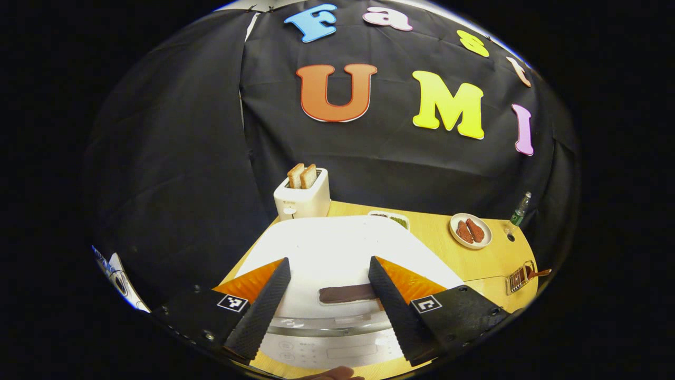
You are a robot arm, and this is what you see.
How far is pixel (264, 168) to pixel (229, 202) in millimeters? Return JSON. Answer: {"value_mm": 248}
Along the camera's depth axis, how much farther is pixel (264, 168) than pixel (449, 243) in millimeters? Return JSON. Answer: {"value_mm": 284}
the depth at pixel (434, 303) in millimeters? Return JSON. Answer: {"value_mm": 61}
